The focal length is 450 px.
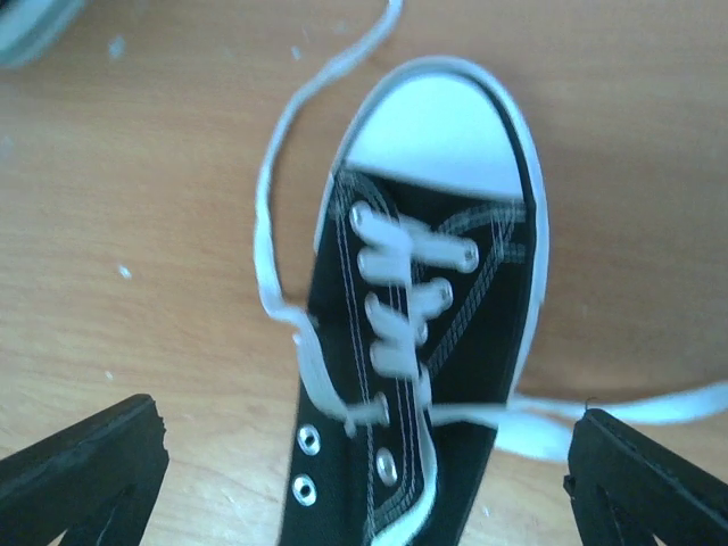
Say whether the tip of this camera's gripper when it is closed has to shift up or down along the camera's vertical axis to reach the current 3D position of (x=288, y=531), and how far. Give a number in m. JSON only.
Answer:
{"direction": "down", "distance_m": 0.059}

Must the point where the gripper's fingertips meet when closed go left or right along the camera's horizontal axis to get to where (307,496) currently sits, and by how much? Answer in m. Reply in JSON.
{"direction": "left", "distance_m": 0.021}

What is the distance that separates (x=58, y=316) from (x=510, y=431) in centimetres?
22.0

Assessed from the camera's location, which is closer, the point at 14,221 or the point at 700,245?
the point at 700,245

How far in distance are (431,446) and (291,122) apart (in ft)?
0.52

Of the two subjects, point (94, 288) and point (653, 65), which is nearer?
point (653, 65)

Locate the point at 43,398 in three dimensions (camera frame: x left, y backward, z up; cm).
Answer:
(15.7, -21.6, -6.2)

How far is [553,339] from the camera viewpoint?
18.6 centimetres

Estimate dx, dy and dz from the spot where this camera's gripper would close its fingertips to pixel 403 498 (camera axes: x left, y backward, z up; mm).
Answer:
(-11, -43, -37)

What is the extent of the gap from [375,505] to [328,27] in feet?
0.70

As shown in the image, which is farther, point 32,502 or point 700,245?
point 700,245

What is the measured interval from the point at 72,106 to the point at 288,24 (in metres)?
0.12

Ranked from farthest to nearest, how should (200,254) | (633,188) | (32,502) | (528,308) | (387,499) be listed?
(200,254) > (633,188) > (528,308) > (387,499) > (32,502)

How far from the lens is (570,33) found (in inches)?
7.95

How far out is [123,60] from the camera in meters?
0.24

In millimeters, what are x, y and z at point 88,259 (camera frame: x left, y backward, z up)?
(139, -222, 6)

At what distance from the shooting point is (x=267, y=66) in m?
0.22

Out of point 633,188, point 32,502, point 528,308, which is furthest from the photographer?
point 633,188

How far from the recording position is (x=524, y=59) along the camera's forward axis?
0.20 metres

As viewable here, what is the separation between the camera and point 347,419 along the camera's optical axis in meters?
0.15

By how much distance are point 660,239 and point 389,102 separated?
0.13 m

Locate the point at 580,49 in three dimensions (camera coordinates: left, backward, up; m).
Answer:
(-0.098, -0.200, 0.101)

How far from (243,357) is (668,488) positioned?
0.567ft

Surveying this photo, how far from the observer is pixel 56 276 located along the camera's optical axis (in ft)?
0.73

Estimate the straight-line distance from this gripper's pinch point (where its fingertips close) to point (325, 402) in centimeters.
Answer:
6.6

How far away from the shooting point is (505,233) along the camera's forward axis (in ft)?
0.53

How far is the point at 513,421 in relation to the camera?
0.18 meters
